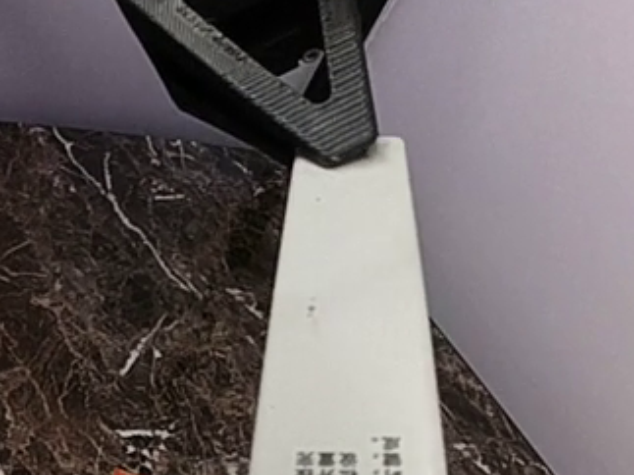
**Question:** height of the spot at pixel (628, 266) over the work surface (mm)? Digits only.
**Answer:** 193

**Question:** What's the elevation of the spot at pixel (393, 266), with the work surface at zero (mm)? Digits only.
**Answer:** 292

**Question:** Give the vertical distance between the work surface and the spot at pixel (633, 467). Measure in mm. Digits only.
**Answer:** 57

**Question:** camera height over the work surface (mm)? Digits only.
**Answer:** 348

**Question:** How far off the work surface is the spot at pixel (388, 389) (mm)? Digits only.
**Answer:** 288

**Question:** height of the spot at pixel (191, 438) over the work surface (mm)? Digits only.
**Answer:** 0

